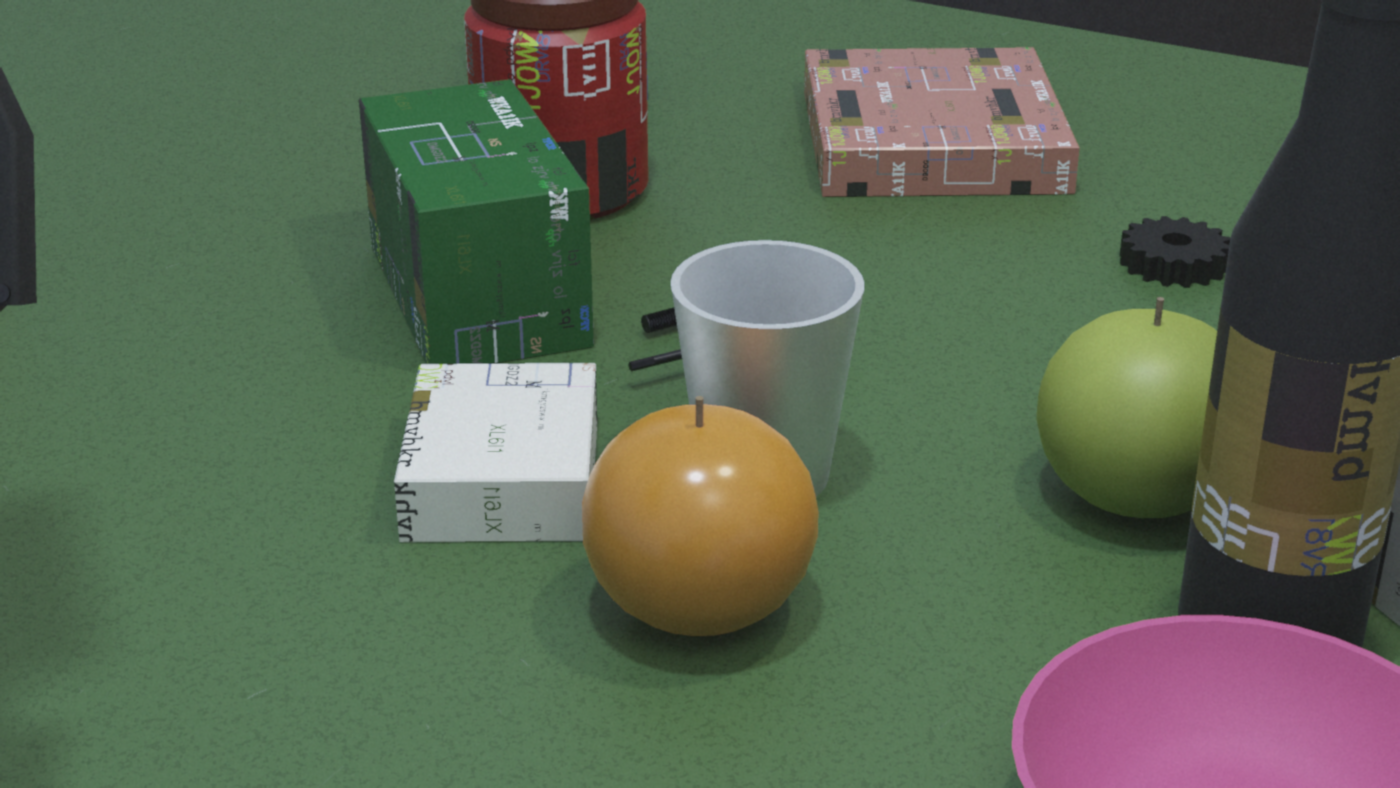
(1) Between the cup at x=771, y=357 and the gear at x=1174, y=251, which is at greater depth?
Solution: The gear.
(2) Out of point x=1308, y=723 and the box at x=937, y=123, which is closer in?
Solution: Point x=1308, y=723.
(3) Which has the larger distance to the camera, point x=1183, y=260 or point x=1379, y=514?
Solution: Point x=1183, y=260.
